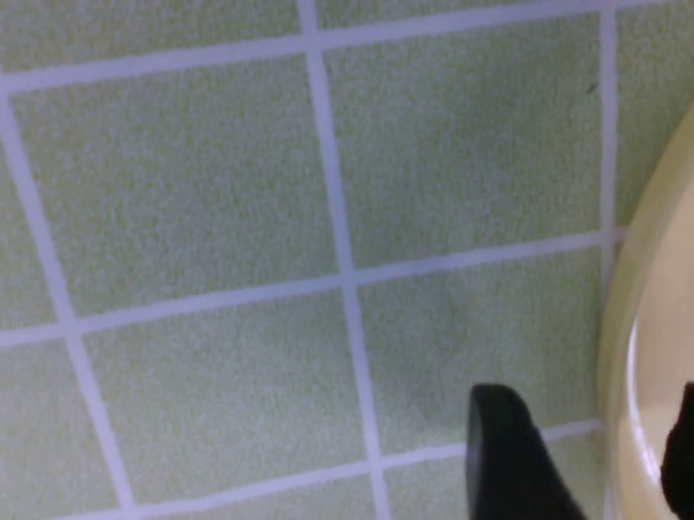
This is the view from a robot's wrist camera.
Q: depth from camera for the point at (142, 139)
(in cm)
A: 11.2 cm or so.
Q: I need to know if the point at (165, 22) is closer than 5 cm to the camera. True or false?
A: False
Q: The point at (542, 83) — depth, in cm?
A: The point at (542, 83) sits about 11.8 cm away.
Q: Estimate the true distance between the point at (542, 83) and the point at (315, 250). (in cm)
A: The distance is about 5.1 cm.
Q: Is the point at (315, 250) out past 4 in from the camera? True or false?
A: True
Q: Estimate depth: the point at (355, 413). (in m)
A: The point at (355, 413) sits about 0.134 m away.
